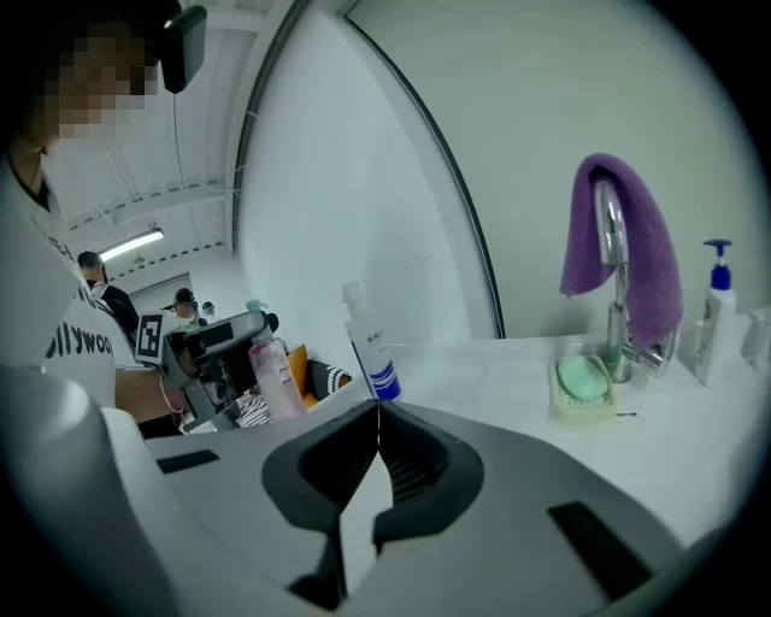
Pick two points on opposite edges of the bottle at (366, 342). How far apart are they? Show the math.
Physical size ~ 5.6 cm
Edge pixels: (353, 348), (383, 337)
Size in the image = sqrt((383 - 353)**2 + (348 - 337)**2) = 32 px
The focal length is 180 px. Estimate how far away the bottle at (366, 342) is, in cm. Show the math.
Depth = focal length * physical size / size in the image = 180 * 5.6 / 32 = 31.5 cm
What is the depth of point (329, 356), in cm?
95.9
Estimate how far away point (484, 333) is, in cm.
42.1
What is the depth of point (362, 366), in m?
0.323
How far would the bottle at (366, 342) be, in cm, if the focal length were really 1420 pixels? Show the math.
Depth = focal length * physical size / size in the image = 1420 * 5.6 / 32 = 248.5 cm
